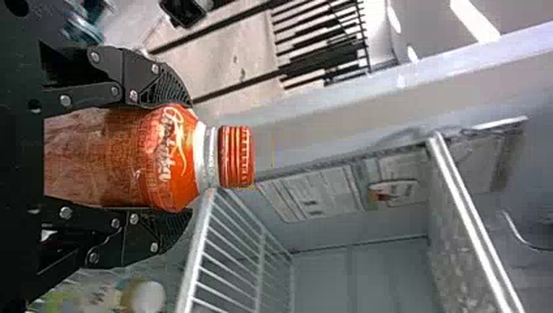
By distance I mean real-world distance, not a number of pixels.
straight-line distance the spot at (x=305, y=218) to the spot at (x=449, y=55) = 32.7 centimetres
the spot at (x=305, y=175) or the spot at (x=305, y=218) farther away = The spot at (x=305, y=218)
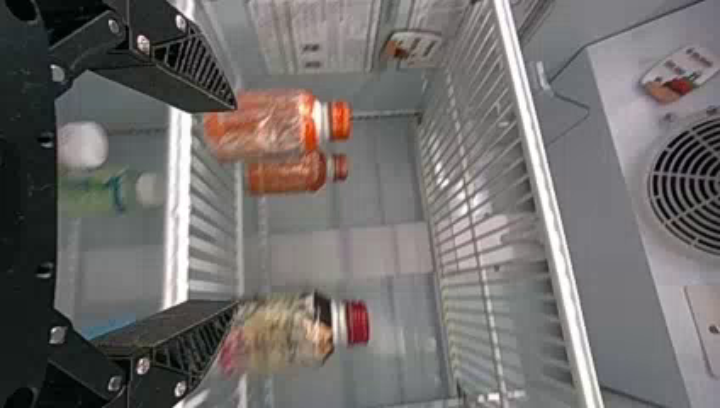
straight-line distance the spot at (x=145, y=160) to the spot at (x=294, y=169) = 32.0 centimetres
